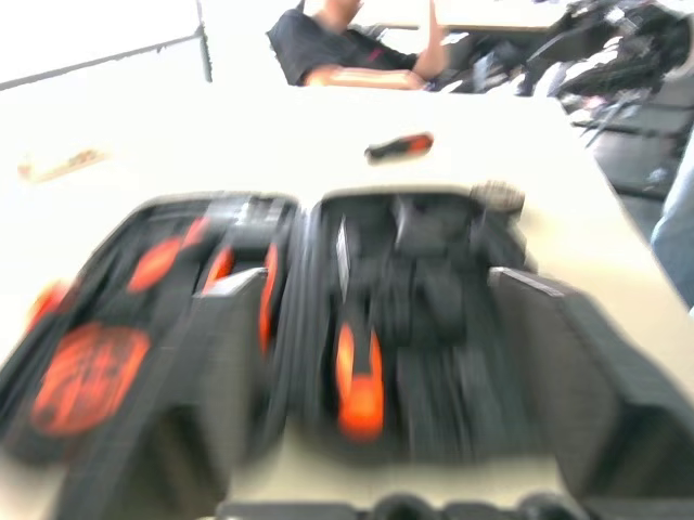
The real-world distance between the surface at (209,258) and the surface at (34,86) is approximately 33.5 in.
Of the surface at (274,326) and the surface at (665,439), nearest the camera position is the surface at (665,439).
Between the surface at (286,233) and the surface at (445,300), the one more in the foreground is the surface at (445,300).
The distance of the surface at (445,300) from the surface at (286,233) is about 5.1 in.
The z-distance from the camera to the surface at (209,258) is 11.6 in.
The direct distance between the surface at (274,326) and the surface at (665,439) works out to 7.7 in.
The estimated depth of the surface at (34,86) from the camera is 33.6 in.
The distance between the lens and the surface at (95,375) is 8.2 in.
